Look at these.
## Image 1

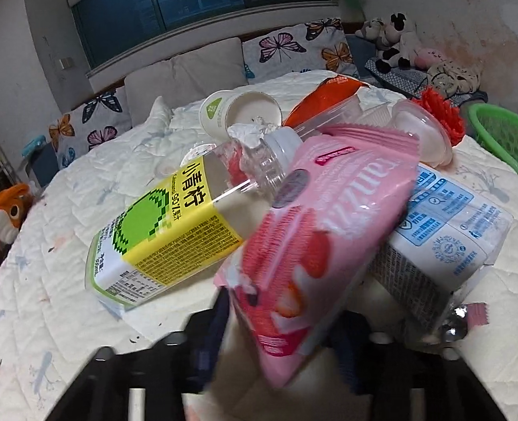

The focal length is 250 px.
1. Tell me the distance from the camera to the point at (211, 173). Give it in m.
0.129 m
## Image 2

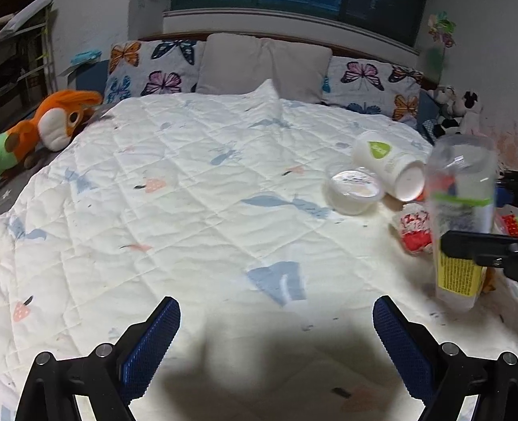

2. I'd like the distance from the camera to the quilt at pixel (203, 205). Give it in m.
0.252 m
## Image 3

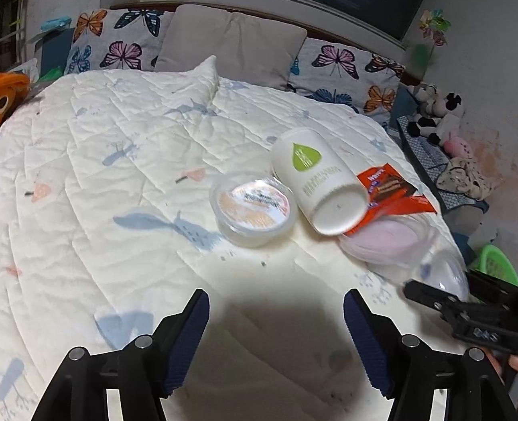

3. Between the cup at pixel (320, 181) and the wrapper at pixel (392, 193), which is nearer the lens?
the cup
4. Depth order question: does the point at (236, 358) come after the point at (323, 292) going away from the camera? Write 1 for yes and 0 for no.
0
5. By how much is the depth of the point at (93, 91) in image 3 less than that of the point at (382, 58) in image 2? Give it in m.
1.212 m
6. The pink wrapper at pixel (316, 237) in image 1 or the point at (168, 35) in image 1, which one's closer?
the pink wrapper at pixel (316, 237) in image 1
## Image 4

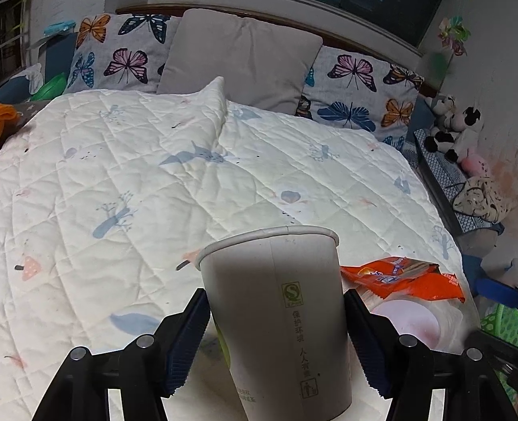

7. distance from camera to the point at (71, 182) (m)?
0.228 m
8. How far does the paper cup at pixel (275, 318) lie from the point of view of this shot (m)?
0.084 m
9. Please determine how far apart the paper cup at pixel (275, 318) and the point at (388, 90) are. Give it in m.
1.126 m
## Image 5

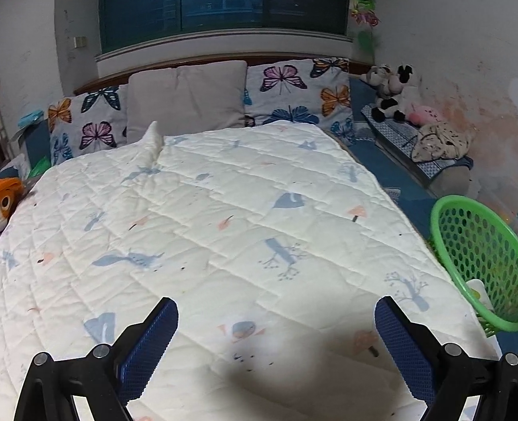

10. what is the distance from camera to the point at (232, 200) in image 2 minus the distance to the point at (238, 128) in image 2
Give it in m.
-0.120 m
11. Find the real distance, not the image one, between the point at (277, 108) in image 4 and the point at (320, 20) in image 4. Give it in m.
1.029 m
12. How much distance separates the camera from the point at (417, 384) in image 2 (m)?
0.055 m
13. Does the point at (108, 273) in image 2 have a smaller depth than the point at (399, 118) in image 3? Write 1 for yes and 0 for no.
1
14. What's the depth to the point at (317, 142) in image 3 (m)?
0.204 m
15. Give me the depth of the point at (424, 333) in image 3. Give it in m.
0.177 m
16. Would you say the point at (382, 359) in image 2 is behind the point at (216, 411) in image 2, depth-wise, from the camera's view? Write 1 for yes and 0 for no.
1
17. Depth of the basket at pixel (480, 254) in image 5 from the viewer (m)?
0.353 m
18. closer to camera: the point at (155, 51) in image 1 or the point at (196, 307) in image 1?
the point at (196, 307) in image 1
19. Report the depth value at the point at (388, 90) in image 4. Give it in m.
0.882 m
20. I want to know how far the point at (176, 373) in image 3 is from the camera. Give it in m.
0.066 m
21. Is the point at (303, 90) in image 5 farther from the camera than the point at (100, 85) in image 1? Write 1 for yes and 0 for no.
0
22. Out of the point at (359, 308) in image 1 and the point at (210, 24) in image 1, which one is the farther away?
the point at (210, 24) in image 1
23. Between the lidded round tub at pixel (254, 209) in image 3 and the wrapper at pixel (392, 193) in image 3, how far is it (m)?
0.137 m
